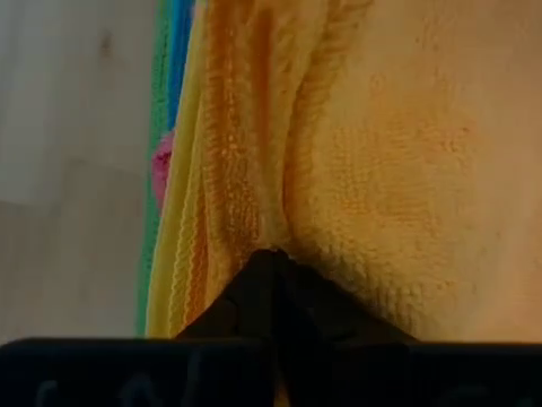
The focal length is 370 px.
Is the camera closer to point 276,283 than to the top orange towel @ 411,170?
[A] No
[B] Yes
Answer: B
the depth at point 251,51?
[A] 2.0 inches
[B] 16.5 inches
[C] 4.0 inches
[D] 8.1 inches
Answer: C
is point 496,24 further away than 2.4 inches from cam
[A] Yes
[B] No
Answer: A
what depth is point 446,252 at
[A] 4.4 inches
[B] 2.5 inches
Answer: A
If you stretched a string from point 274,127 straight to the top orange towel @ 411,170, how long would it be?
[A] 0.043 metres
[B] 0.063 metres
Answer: A
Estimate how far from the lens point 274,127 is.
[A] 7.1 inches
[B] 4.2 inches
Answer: B
